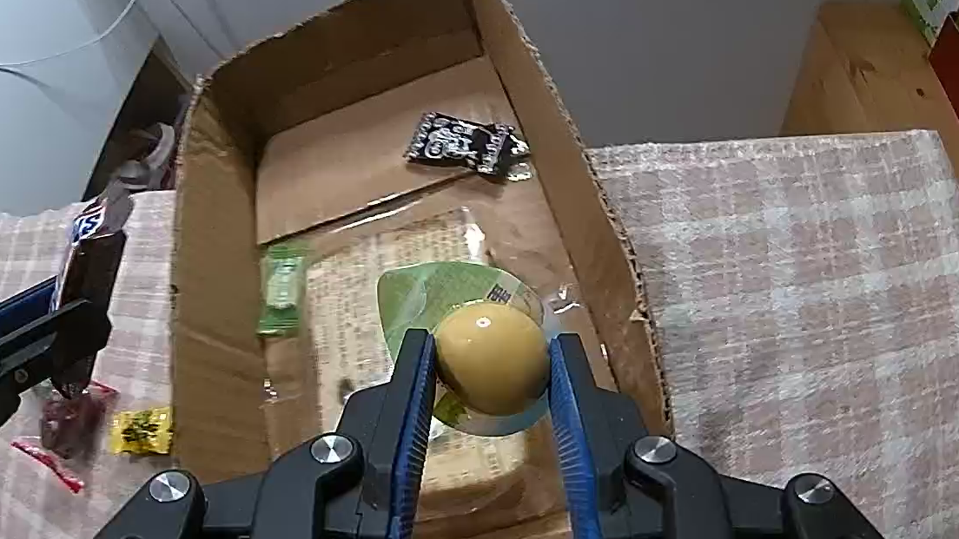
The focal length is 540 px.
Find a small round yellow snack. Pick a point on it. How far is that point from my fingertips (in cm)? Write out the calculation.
Where the fingertips would meet: at (490, 359), depth ≈ 12.9 cm
Small round yellow snack: at (493, 355), depth ≈ 11.1 cm
Forward = object depth − fingertip depth = 11.1 − 12.9 = -1.8 cm
Right of the fingertips ≈ 0.1 cm
Down from the fingertips ≈ -0.6 cm
Distance = √(forward² + right² + down²) = √((-1.8)² + 0.1² + (-0.6)²) = 1.9 cm
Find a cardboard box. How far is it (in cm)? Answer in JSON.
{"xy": [296, 135], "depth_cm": 30.4}
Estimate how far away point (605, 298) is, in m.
0.191
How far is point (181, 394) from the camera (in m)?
0.176
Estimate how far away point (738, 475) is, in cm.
17.3
